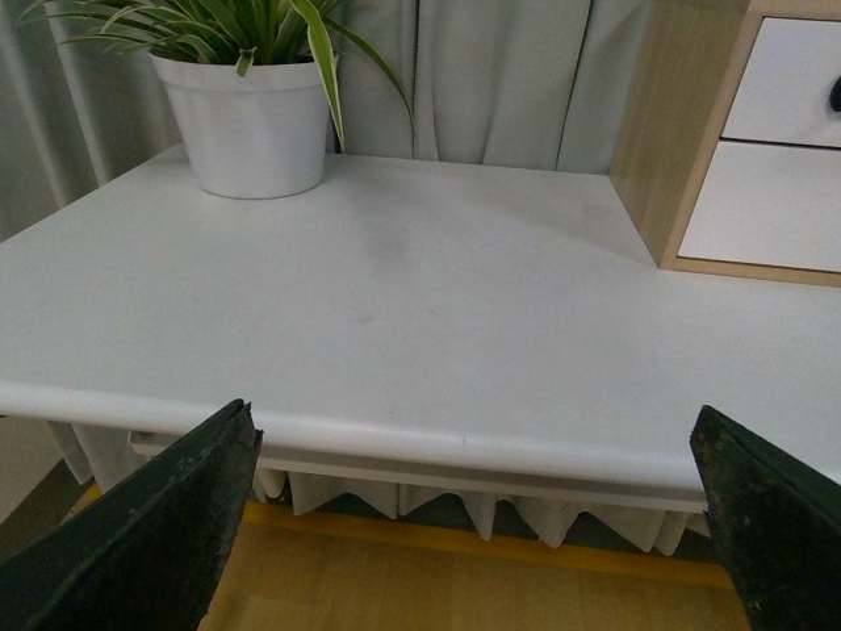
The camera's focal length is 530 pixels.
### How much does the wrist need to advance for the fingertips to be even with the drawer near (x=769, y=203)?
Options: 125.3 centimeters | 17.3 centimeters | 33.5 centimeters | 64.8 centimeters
33.5 centimeters

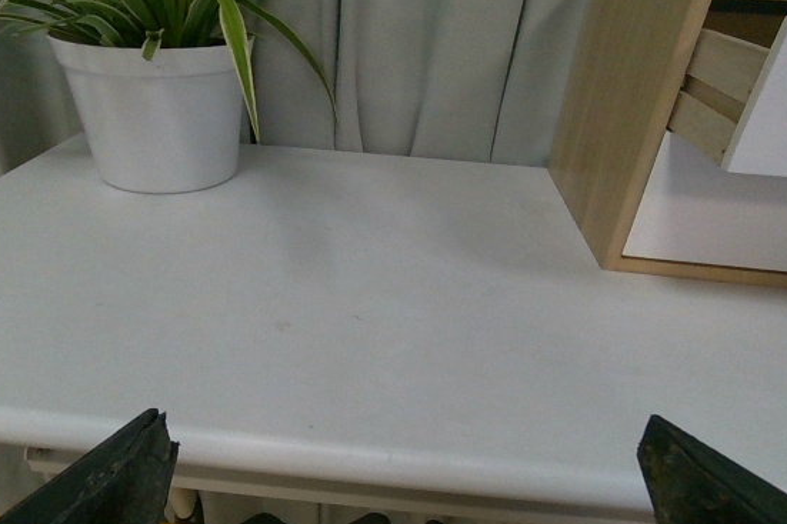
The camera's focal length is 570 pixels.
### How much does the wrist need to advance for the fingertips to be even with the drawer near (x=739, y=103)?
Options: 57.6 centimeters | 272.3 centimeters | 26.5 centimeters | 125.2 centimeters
26.5 centimeters

